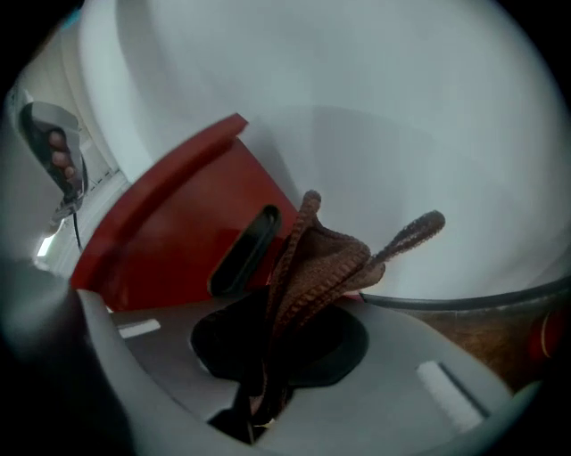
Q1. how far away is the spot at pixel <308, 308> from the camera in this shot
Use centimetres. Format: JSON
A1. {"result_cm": 6.7}

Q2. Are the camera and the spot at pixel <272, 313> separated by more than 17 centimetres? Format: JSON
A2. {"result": false}

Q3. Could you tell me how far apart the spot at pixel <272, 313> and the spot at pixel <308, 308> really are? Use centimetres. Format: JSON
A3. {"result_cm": 2.5}

